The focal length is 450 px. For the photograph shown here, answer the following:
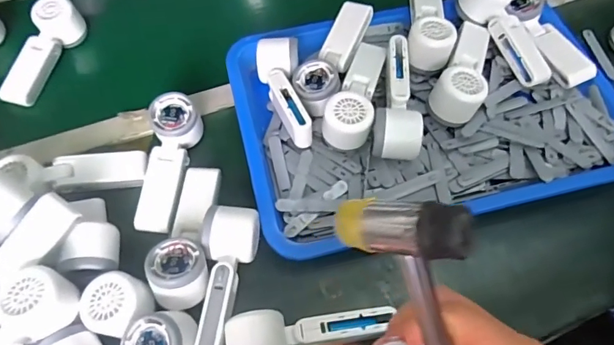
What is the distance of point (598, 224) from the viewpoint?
511 millimetres

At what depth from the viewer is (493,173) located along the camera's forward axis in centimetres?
53.2

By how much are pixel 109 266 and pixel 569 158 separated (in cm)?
54.0

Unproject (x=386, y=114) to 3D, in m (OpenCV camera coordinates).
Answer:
(0.091, -0.066, 0.514)

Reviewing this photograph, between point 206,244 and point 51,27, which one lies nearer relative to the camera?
point 206,244

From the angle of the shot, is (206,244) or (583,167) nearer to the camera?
(206,244)

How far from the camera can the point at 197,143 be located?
582 millimetres

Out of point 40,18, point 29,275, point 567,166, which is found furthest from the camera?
point 40,18

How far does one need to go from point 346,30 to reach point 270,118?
0.16 meters

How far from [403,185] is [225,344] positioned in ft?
0.86

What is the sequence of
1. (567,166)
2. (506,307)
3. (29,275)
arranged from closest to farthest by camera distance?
(29,275), (506,307), (567,166)

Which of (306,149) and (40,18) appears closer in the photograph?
(306,149)

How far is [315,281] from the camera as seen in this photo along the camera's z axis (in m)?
0.50

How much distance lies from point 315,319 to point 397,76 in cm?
30.4

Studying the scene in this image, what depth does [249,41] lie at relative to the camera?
24.44 inches

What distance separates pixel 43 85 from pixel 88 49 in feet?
0.37

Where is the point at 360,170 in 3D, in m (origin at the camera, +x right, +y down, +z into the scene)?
(0.064, -0.002, 0.539)

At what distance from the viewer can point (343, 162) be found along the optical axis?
54.7 centimetres

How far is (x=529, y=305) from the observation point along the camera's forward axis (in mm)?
472

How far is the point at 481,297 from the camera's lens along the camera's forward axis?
477 mm

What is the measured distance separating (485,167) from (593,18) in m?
0.38

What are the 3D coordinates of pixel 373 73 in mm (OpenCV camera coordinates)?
(83, -125, 565)

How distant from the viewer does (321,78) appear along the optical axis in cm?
56.3
